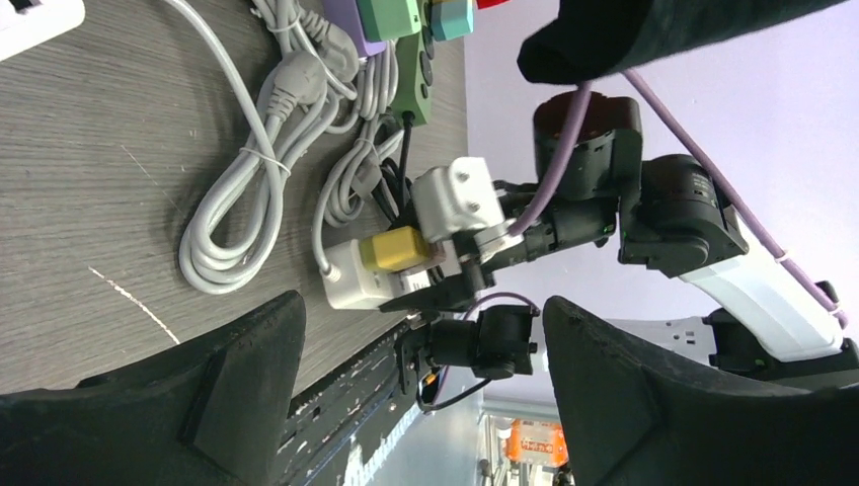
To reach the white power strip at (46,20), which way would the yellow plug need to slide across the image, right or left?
left

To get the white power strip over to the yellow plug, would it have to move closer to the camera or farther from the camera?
farther

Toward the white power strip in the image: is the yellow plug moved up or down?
up

